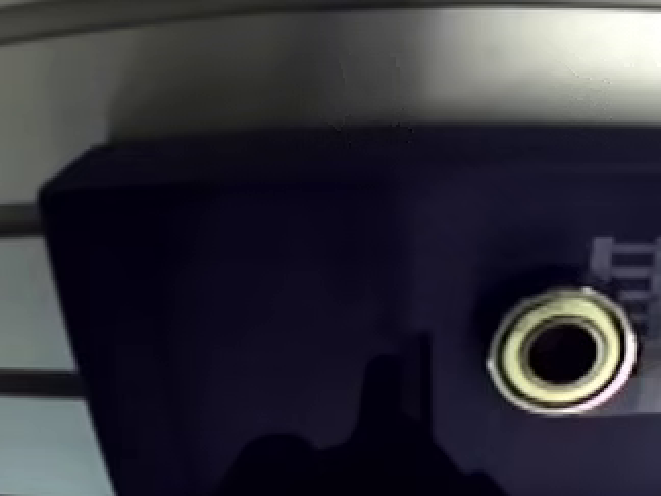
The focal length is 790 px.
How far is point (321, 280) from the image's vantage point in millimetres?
186

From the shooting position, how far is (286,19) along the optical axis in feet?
0.55

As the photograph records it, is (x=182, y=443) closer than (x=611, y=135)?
No

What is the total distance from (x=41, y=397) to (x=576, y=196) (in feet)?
0.52

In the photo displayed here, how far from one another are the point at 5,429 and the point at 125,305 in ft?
0.26

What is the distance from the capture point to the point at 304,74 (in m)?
0.17

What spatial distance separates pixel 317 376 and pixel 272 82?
0.07 metres

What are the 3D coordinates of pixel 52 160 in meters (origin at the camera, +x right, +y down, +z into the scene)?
(-0.069, -0.022, 0.185)

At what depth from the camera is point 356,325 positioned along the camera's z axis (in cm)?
18.9

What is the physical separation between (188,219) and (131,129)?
0.083ft

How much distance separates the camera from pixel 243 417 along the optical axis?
203 mm

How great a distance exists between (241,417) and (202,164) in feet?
0.25

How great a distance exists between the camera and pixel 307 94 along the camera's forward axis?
172mm

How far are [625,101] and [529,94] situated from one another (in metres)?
0.02

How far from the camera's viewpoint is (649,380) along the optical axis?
0.18m

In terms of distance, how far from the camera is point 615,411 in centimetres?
18.9

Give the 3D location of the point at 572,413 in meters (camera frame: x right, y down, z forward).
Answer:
(0.057, 0.039, 0.178)

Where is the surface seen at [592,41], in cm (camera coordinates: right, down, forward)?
(5.6, -4.5, 16.0)

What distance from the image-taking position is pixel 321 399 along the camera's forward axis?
0.651 feet

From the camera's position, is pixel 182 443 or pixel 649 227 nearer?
pixel 649 227
